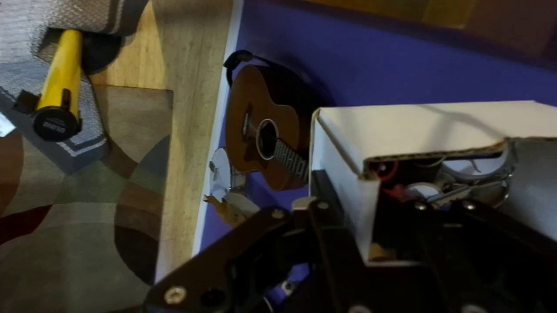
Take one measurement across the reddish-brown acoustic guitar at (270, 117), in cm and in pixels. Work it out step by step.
Real size ≈ 33.0 cm
Endpoints: (262, 174), (278, 68)
Size in the image = √((278 − 262)² + (174 − 68)²) = 107 px
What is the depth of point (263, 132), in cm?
93.0
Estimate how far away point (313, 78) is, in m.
1.024
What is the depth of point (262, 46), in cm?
133.8
